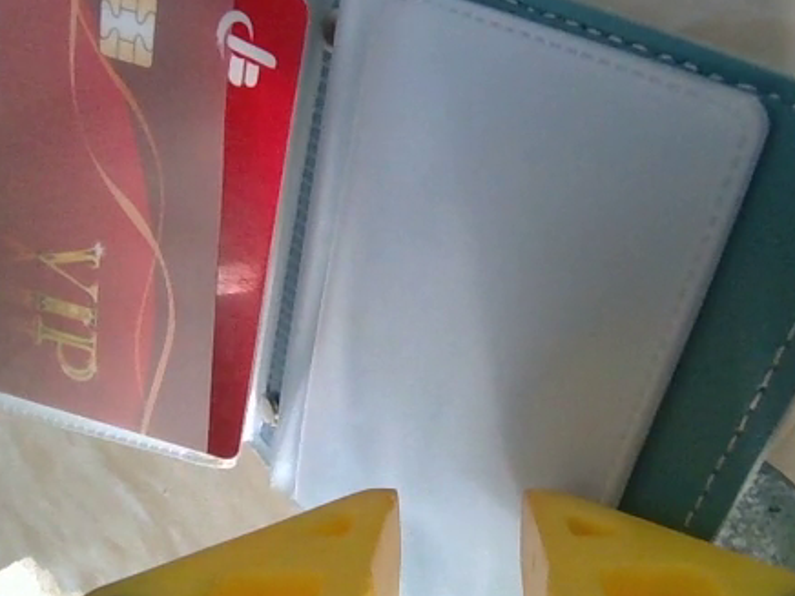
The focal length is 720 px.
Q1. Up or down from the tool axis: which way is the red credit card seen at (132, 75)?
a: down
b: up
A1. b

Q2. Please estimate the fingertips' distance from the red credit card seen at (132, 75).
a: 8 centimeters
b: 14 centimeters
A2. a

